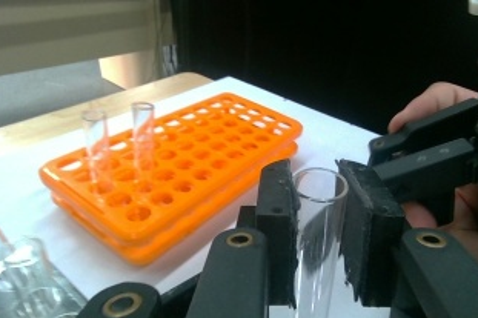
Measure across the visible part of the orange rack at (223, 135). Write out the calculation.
Real size: about 23.9 cm
Edge pixels: (76, 220), (300, 131)
Apparent size = sqrt((300 - 76)^2 + (220 - 131)^2) = 241 px
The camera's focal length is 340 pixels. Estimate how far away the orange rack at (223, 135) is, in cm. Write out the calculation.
Distance = focal length * real size / apparent size = 340 * 23.9 / 241 = 33.7 cm
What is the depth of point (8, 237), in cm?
27.4
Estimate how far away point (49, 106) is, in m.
1.767
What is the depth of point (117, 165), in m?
0.296
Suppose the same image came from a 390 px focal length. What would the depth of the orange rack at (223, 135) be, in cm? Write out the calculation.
Distance = focal length * real size / apparent size = 390 * 23.9 / 241 = 38.7 cm
